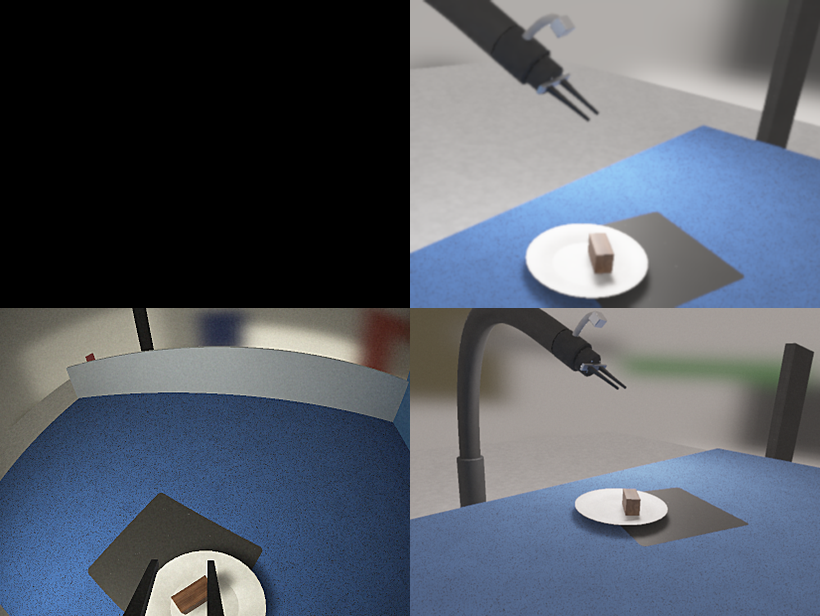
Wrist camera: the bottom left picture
The camera depth at the block at (x=192, y=596) is 30.6cm.
The distance between the lens and point (x=21, y=535) is 45.6cm.
Going straight from point (x=237, y=579) to the block at (x=192, y=596) covers 9.5cm.
When point (x=237, y=579) and point (x=211, y=541) are compared by distance to the camera, the closer is point (x=237, y=579).
As far as I can tell, point (x=209, y=401) is 84.8cm from the camera.
Looking at point (x=111, y=552) and point (x=126, y=366), what sits nearer the lens is point (x=111, y=552).
The depth of point (x=160, y=475) is 57.8cm.
The straight-line distance between point (x=160, y=475) and point (x=209, y=401) is 41.6cm.
